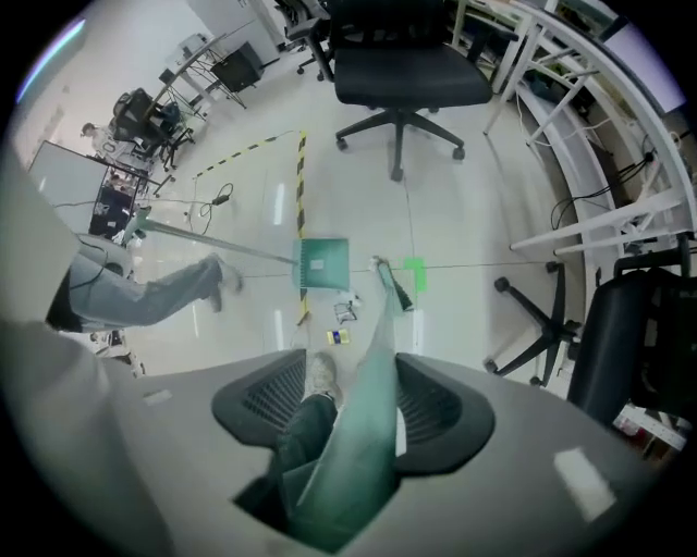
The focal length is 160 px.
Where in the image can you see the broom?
(371,360)

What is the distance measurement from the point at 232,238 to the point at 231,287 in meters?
0.315

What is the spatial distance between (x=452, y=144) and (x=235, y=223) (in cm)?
138.2

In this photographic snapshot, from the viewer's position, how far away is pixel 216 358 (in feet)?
3.034

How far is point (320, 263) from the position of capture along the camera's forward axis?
0.775 meters

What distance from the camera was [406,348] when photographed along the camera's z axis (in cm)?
68.8

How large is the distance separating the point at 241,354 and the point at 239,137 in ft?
5.592

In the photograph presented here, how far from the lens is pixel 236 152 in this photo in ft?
3.199

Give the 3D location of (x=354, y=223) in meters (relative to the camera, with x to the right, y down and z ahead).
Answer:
(0.016, -0.243, 0.760)

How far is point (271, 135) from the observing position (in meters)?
0.911

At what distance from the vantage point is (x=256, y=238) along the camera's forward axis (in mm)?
871

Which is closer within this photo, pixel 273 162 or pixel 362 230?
pixel 362 230

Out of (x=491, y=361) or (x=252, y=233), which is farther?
(x=252, y=233)

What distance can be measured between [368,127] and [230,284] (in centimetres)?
119.6

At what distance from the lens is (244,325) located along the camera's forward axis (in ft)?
2.843

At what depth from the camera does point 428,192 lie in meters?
0.697

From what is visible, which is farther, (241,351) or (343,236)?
(241,351)

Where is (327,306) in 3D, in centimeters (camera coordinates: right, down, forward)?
(-11.4, 15.1, 76.8)
